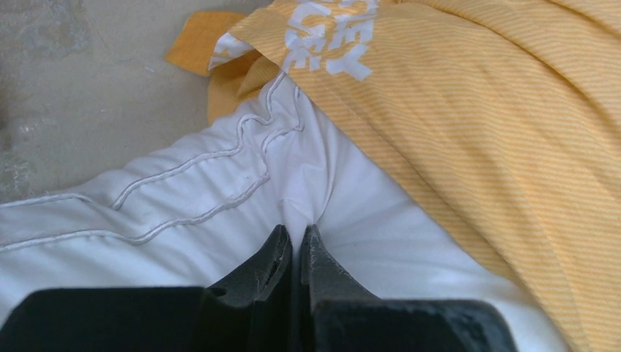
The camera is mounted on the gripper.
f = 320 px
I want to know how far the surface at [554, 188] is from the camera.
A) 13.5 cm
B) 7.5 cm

A

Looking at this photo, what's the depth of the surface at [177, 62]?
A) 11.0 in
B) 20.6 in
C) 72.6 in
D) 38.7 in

A

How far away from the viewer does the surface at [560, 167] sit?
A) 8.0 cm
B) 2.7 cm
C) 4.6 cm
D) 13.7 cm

D

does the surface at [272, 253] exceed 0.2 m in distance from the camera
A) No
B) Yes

A

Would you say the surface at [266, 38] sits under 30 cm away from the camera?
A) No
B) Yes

B

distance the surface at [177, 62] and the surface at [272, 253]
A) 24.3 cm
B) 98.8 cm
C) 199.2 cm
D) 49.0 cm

A

